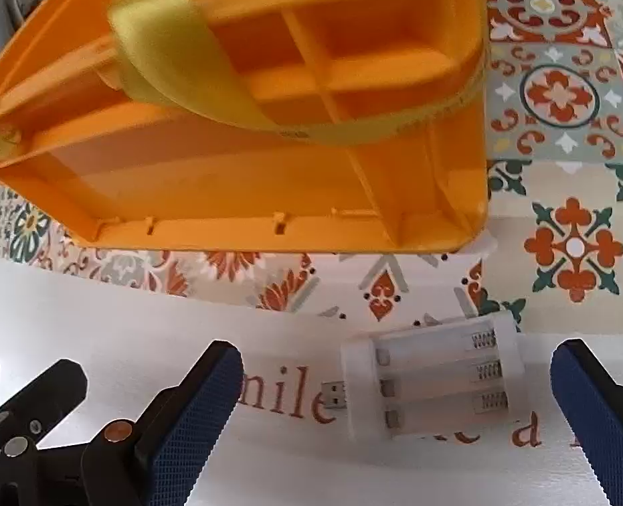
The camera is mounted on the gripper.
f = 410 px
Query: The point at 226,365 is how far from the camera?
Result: Maybe 110mm.
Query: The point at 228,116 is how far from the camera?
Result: Maybe 95mm.
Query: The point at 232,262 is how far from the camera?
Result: Maybe 236mm.
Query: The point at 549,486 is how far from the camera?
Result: Maybe 133mm.
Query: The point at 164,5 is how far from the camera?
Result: Maybe 77mm.
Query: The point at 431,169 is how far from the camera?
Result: Maybe 151mm.
